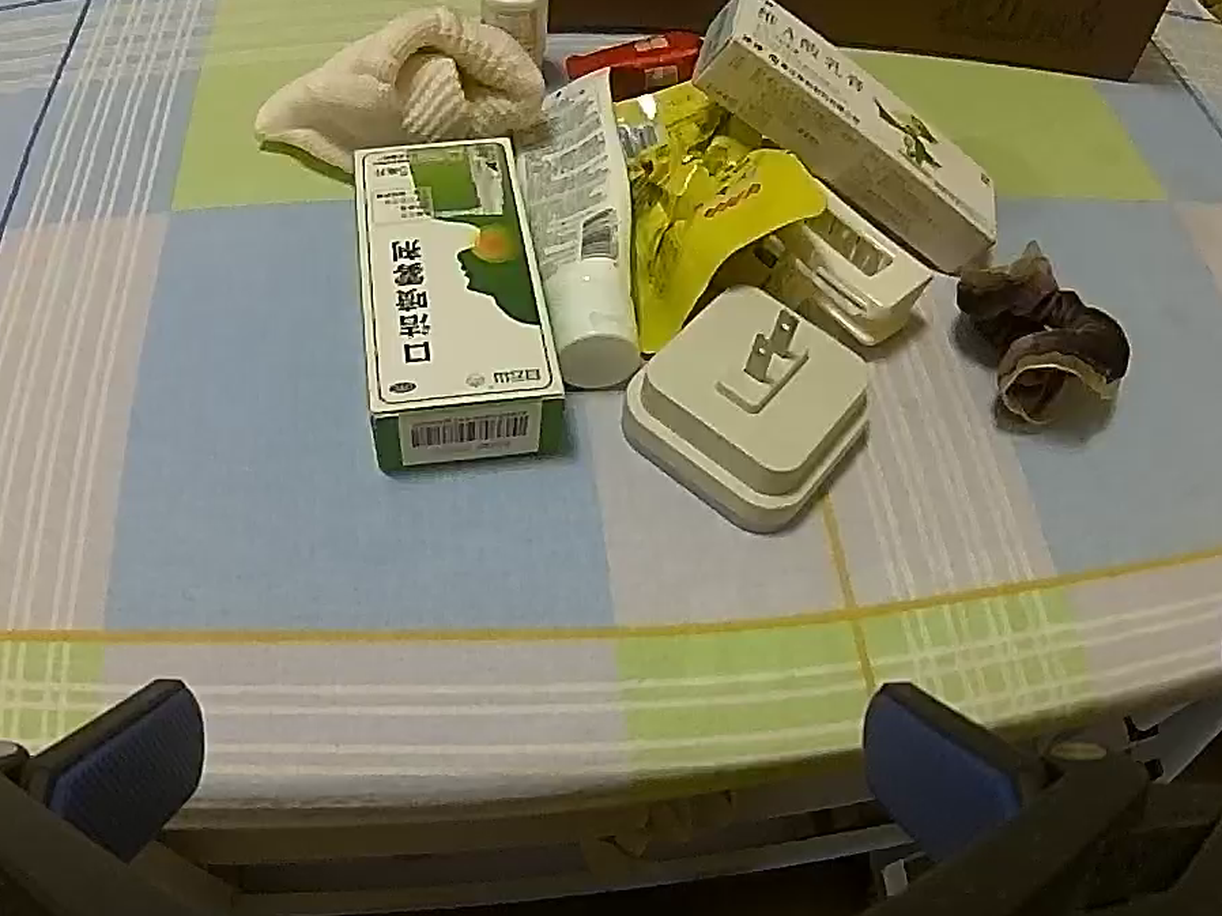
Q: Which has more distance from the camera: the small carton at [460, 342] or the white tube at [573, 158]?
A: the white tube
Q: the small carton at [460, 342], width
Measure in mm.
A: around 55mm
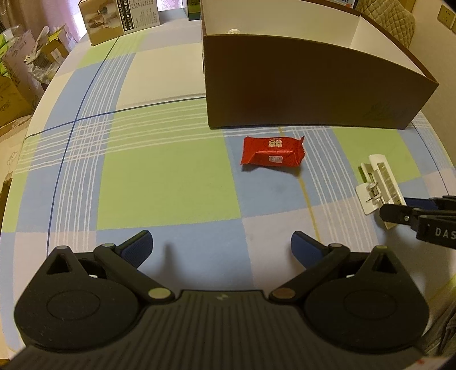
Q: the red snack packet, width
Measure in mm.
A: around 30mm
